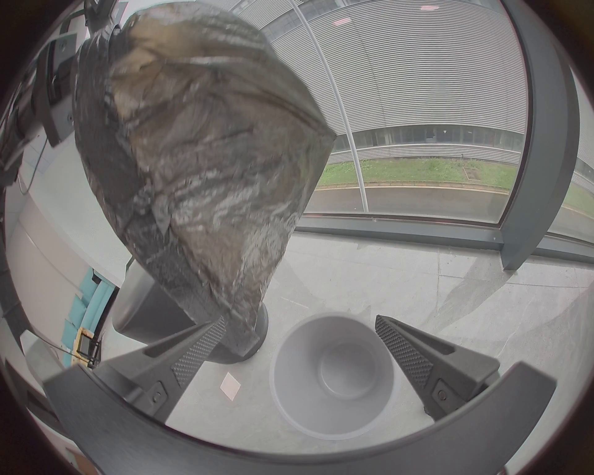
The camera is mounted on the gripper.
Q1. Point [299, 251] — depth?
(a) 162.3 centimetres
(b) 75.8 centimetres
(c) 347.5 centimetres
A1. b

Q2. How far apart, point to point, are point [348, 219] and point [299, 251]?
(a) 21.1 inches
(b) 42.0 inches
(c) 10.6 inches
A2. c

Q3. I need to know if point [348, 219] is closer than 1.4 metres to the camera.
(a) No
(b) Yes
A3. b

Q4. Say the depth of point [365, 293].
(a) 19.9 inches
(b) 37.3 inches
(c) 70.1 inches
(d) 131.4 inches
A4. a

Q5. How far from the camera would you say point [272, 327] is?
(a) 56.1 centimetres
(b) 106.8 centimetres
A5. a

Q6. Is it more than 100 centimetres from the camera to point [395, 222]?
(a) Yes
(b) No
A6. b

